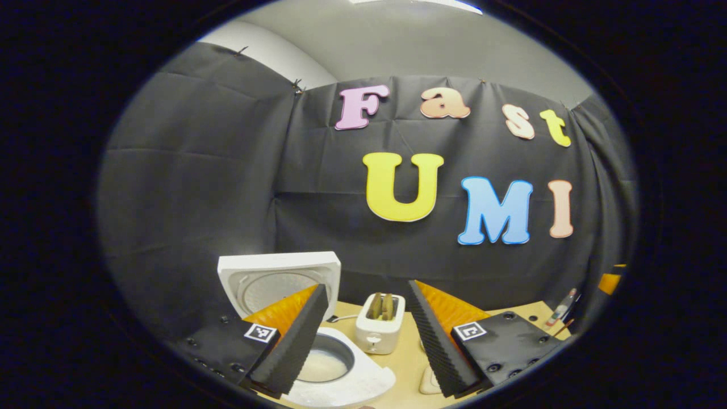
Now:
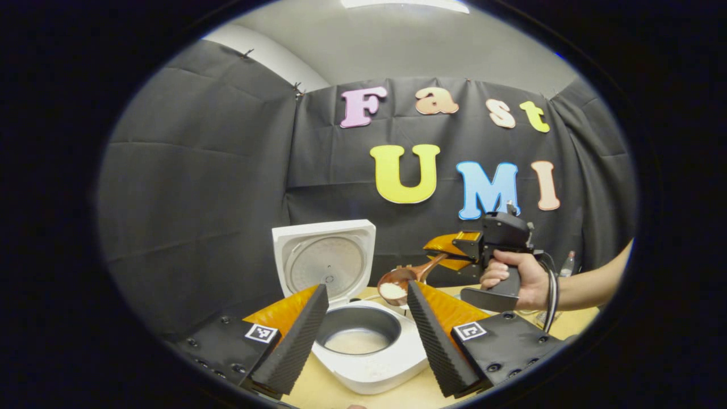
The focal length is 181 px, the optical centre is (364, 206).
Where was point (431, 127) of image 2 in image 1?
[436, 133]
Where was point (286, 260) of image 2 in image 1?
[236, 288]
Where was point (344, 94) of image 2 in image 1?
[343, 93]
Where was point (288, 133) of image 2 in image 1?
[281, 134]
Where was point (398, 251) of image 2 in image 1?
[385, 271]
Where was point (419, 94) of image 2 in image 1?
[426, 94]
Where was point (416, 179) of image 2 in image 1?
[413, 194]
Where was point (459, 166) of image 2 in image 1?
[464, 181]
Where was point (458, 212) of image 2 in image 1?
[457, 235]
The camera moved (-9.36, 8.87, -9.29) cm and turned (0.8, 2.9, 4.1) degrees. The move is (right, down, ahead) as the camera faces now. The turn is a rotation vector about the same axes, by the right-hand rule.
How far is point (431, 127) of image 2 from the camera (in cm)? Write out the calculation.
Match in image 1: (436, 133)
Lens distortion: too large to triangulate
Depth by eye ≈ 85.1 cm
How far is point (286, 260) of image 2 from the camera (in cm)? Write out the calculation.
Match in image 1: (236, 288)
Lens distortion: too large to triangulate
Depth by eye ≈ 33.8 cm
